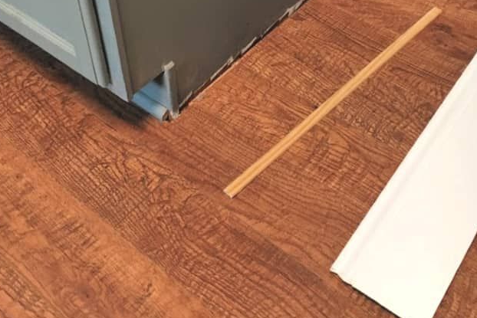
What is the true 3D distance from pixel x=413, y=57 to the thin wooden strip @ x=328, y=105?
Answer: approximately 0.2 metres
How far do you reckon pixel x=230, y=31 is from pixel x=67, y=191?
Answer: approximately 0.4 metres
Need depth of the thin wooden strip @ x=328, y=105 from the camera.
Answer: approximately 1.5 metres
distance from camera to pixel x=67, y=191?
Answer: approximately 1.4 metres
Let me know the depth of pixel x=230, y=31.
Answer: approximately 1.6 metres
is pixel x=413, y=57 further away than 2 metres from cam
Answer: no
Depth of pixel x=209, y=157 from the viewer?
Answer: approximately 1.5 metres
